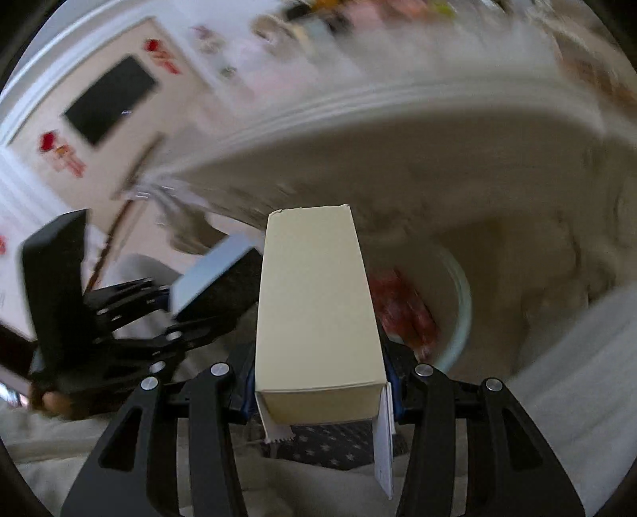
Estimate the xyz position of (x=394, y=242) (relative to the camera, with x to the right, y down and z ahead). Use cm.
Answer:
(8.1, -2.1, 27.0)

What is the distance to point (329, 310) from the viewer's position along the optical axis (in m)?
0.094

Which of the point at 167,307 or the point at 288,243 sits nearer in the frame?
the point at 288,243

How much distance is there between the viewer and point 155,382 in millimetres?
61

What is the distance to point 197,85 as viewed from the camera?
8.215 feet

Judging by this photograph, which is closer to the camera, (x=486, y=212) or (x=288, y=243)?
(x=288, y=243)

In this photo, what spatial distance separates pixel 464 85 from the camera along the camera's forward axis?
3.42 inches

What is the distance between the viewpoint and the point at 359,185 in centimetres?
19.6

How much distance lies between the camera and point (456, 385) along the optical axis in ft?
0.230

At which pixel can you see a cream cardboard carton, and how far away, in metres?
(316, 318), 0.092 metres

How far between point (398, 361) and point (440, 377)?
1.9 centimetres

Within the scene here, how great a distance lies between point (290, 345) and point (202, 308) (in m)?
0.097

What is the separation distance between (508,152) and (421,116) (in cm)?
8.4

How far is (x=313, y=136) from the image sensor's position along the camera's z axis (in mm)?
128

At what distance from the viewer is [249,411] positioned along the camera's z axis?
0.212ft

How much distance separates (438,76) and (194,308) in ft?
0.701

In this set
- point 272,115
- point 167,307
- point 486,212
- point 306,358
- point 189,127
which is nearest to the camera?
point 306,358

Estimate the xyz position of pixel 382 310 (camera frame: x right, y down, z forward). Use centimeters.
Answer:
(10.9, 8.8, 43.1)
